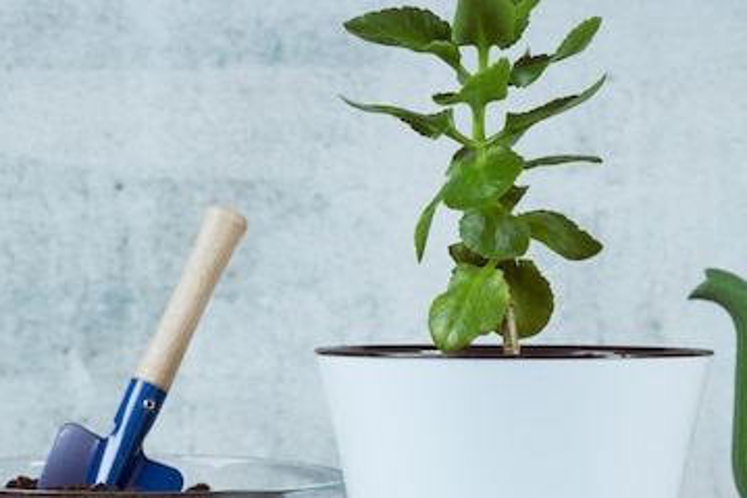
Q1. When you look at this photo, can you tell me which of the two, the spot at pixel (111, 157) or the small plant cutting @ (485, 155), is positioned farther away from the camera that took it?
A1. The spot at pixel (111, 157).

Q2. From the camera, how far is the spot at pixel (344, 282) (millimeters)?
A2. 1483 mm.

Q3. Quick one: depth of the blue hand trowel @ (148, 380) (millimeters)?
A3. 1216 mm.

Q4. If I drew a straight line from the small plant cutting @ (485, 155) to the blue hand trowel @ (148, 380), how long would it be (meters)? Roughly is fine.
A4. 0.24 m.

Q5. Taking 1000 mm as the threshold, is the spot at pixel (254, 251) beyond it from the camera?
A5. Yes.

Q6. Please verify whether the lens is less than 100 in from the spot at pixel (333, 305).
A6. Yes.

